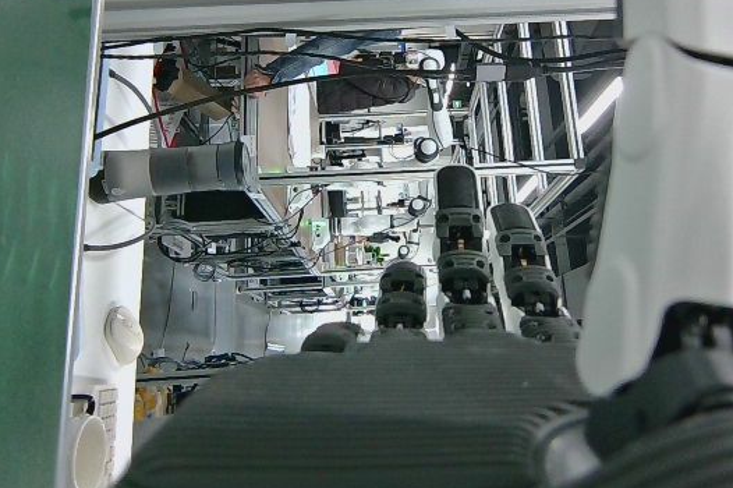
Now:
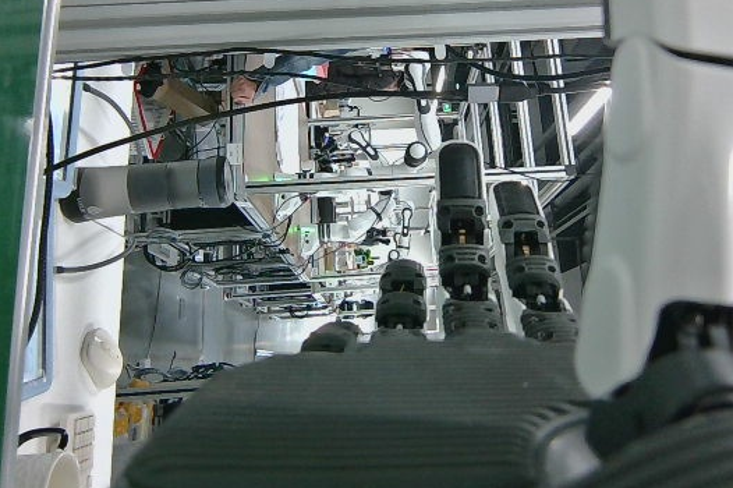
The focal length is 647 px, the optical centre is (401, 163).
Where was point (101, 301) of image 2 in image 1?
[123, 280]
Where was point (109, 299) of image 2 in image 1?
[130, 278]
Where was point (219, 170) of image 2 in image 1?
[237, 155]
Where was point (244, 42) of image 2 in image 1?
[265, 23]
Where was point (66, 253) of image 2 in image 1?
[91, 232]
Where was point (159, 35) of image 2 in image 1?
[188, 16]
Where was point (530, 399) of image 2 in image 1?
on the gripper
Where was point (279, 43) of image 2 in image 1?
[298, 24]
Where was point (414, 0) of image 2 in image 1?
out of view
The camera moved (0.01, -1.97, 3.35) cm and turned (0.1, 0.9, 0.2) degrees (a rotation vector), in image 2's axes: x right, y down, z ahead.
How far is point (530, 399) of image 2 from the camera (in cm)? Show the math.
Match in image 1: it moves with the camera, so can't triangulate
Depth ≈ 9.3 cm
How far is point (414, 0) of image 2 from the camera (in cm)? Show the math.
Match in image 1: out of view, so can't triangulate
Depth ≈ 46.5 cm
